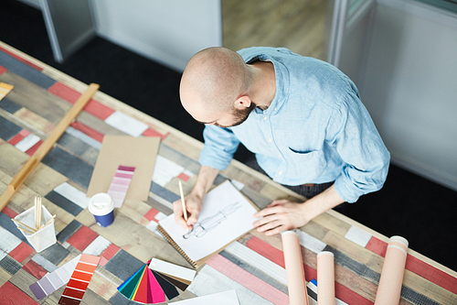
Estimate depth: the spiral notebook. Answer in feet. Format: JSON

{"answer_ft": 6.9}

What's the depth of the rolled paper tube @ <325, 278> in this frame, in feet? Format: JSON

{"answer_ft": 6.3}

Looking at this photo, is point <9, 233> farther from the camera than point <363, 26>? Format: JSON

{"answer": false}

What's the distance between the white cup with pencils @ <37, 225> and the spiral notebook @ <212, 224>, in feet? Format: JSON

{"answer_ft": 1.9}

